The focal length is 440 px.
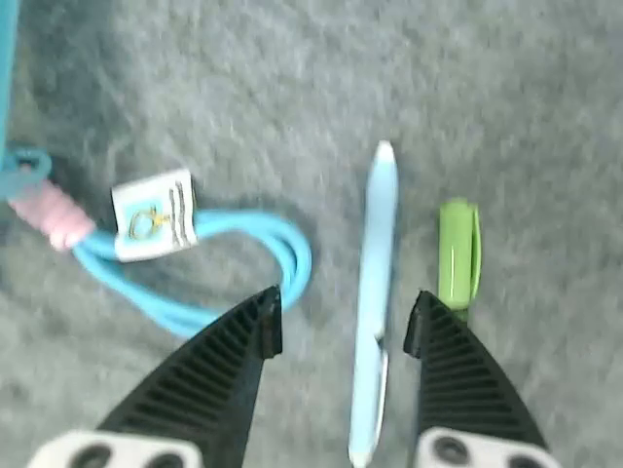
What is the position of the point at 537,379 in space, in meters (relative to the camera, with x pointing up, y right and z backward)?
(-0.063, 0.095, -0.192)

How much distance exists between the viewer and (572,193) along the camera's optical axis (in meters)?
0.173

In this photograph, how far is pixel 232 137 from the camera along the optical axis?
0.162 meters

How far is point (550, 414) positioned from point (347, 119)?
15.8 cm

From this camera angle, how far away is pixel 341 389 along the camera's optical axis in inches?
7.49

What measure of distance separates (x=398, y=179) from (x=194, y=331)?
0.100m

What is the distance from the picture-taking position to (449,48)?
158 mm

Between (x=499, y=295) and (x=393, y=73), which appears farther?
(x=499, y=295)

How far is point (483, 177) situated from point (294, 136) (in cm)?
7.5

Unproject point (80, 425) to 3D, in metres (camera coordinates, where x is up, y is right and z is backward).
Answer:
(-0.082, -0.103, -0.189)

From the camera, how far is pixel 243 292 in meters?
0.177

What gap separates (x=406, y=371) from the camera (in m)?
0.189

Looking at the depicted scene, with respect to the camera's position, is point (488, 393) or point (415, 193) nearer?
point (488, 393)

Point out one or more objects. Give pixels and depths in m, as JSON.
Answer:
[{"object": "green pen", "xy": [458, 253], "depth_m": 0.165}, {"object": "grey mat", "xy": [292, 79], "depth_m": 0.159}, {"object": "pale blue pen", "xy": [374, 272], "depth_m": 0.175}]

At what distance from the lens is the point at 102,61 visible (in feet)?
0.505

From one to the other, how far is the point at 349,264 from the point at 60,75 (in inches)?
4.93

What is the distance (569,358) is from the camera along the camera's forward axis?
0.190 m
